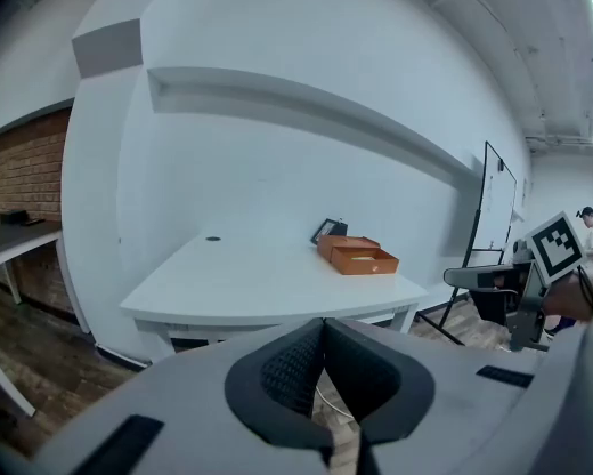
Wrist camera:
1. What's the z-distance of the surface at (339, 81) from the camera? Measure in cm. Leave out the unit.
66.4
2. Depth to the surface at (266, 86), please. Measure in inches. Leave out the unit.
27.2
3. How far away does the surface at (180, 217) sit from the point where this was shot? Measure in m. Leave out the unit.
0.830
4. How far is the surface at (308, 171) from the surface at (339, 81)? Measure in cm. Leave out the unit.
50.1
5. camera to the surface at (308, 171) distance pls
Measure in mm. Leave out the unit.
910
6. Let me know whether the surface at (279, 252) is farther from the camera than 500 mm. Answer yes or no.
yes
